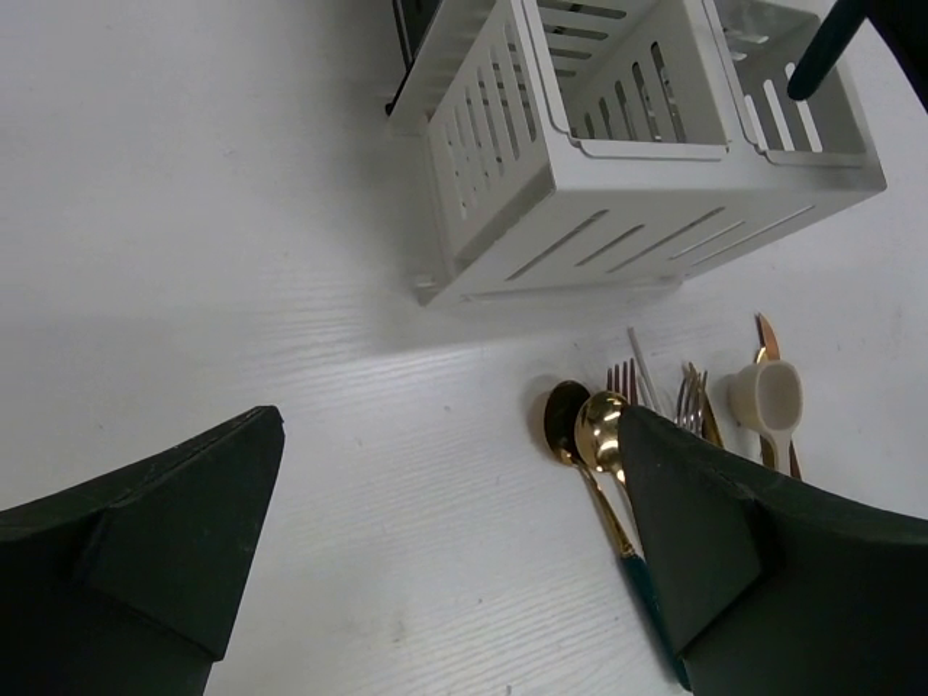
(1) If the white container at (688, 177) were shoved to the left across the picture, would it head toward the middle or the edge?
Solution: The middle
(2) Dragging the white container at (688, 177) to the left in the image: away from the centre or toward the centre?
Solution: Toward the centre
